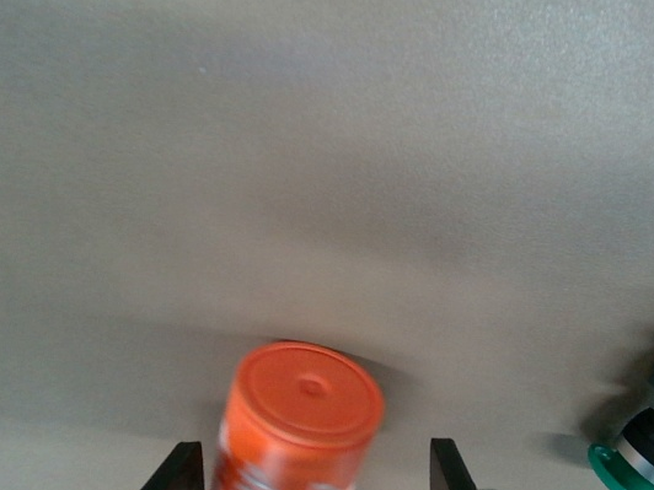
**How far vertically does the orange cylinder near (304,408) sit from the gripper's forward line, in the gripper's own frame? In millimeters, please. Reply in plain English.**
Move 30 millimetres up.

